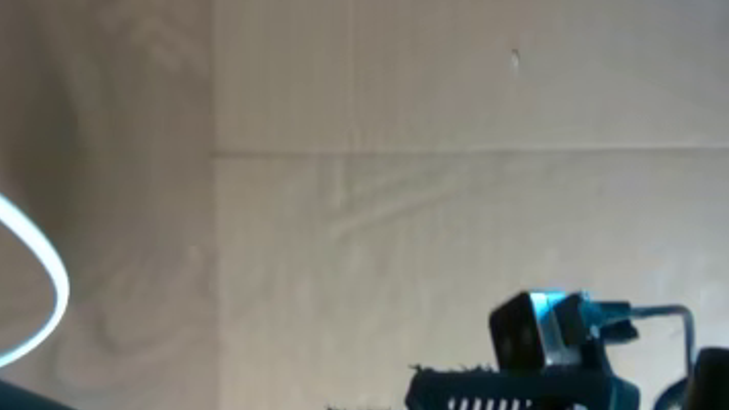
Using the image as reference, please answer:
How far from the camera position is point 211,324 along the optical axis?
0.76m

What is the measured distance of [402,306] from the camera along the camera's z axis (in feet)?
2.69

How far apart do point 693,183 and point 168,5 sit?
64.0 centimetres

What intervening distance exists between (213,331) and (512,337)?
0.51 metres

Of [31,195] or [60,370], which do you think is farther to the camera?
[60,370]

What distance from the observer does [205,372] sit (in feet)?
2.41

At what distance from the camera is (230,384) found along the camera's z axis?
0.81 metres

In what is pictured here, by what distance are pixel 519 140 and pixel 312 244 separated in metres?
0.28

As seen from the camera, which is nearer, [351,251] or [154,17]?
[154,17]

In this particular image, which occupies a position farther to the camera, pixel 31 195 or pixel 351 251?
pixel 351 251

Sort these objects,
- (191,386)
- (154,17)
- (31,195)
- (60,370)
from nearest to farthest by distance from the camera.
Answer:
(31,195)
(60,370)
(154,17)
(191,386)

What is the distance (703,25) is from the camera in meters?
0.81

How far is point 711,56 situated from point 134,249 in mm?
707

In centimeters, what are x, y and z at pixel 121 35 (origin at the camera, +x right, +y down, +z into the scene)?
(-16.8, -11.7, 45.8)

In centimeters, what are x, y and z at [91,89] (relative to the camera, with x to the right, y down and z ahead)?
(-16.6, -7.0, 40.0)

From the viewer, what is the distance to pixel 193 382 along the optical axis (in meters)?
0.67

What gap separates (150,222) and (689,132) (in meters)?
0.65

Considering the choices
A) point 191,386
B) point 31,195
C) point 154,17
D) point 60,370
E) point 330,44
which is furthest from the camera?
point 330,44

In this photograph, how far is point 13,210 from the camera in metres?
0.28

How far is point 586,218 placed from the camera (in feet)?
2.70

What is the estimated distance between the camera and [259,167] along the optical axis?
2.632 ft

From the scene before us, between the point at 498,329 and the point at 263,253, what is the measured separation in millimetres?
500

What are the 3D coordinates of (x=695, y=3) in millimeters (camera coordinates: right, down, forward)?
(396, -242, 810)
